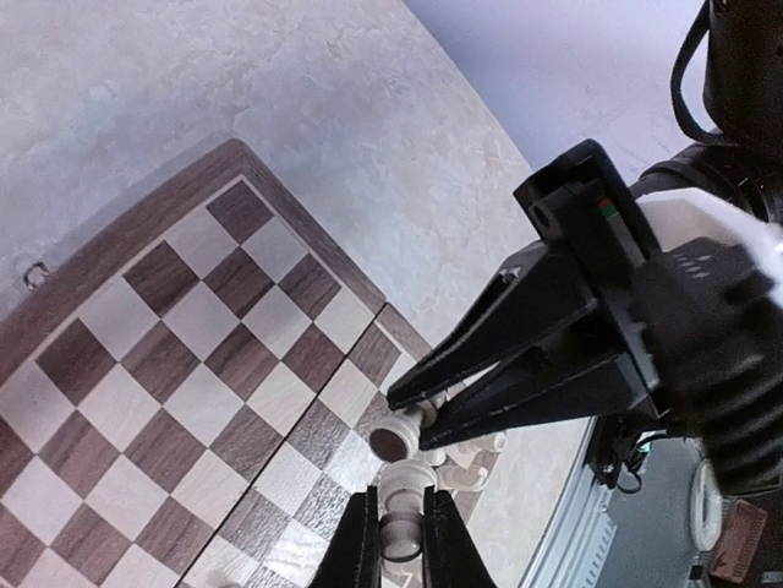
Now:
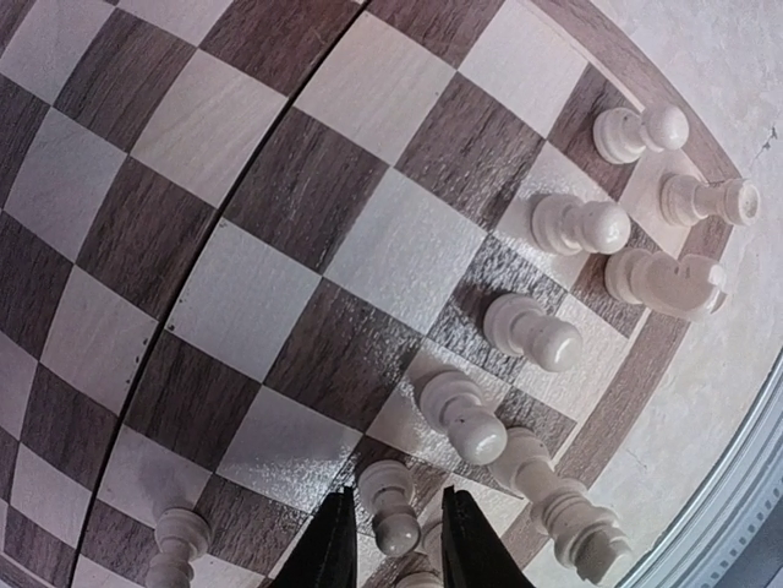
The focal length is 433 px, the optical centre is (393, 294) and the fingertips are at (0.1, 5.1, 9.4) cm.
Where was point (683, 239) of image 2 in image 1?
[471, 460]
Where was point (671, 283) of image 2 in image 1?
[463, 477]
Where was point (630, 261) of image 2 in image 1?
[444, 471]
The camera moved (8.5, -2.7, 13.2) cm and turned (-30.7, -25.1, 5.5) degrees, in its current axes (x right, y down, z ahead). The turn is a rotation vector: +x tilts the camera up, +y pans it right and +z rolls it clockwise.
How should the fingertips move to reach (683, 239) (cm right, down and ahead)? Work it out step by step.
Same point in image 1: (471, 460)
Lens distortion: too large to triangulate
Estimated depth ≈ 12.1 cm
Right of the camera ≈ 9.7 cm
Down from the camera ≈ -1.8 cm
From the fingertips = (right, down, depth) − fingertips = (9.7, -1.8, 12.1) − (0.1, 5.1, 9.4) = (9.6, -6.9, 2.7) cm
If I closed now, would that point be between the fingertips? no
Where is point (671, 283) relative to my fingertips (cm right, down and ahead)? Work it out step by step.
Same point in image 1: (463, 477)
Lens distortion: too large to triangulate
Estimated depth ≈ 9.2 cm
Right of the camera ≈ 6.9 cm
Down from the camera ≈ -0.3 cm
From the fingertips = (right, down, depth) − fingertips = (6.9, -0.3, 9.2) − (0.1, 5.1, 9.4) = (6.8, -5.4, -0.2) cm
If I closed now, would that point be between the fingertips? no
